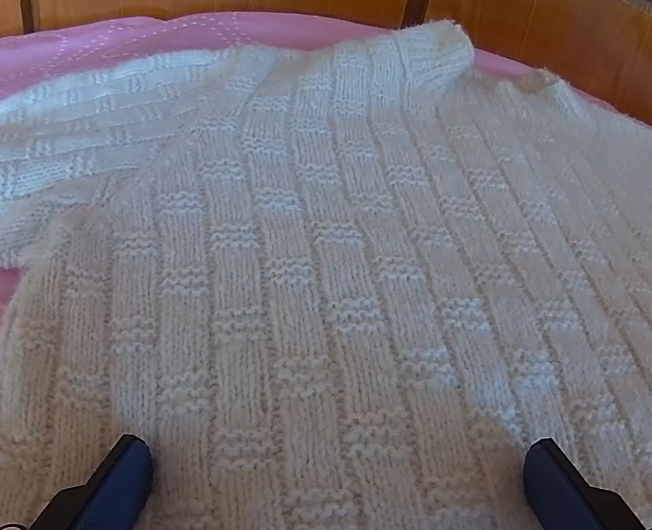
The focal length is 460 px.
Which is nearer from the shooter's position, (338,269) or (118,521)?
(118,521)

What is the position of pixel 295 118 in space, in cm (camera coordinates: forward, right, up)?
(20.6, -1.4, 6.9)

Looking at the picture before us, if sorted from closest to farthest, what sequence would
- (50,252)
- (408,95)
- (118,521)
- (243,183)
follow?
(118,521) < (50,252) < (243,183) < (408,95)

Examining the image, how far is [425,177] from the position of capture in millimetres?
186

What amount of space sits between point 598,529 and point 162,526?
9.6cm

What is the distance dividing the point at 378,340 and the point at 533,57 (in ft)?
1.437

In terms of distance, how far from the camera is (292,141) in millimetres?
194

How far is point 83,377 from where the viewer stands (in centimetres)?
11.1

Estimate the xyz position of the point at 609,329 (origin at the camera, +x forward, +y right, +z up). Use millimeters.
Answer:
(140, 102, -21)

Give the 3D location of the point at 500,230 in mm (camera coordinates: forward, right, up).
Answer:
(169, 68, 15)

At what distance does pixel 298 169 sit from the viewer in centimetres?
18.1

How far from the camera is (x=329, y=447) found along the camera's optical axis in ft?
0.349

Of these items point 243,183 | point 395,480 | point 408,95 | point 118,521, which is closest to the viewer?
point 118,521

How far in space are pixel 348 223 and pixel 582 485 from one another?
0.114m

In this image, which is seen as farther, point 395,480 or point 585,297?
point 585,297

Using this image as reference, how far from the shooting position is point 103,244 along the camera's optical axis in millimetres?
143

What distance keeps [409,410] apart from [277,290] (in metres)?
0.053

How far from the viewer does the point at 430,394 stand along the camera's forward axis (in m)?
0.118

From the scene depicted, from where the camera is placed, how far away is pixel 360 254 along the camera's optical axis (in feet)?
0.498

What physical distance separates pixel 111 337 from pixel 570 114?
290 mm

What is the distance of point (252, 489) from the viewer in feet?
0.321

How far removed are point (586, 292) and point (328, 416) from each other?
110 millimetres

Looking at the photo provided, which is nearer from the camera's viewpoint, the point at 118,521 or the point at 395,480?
the point at 118,521
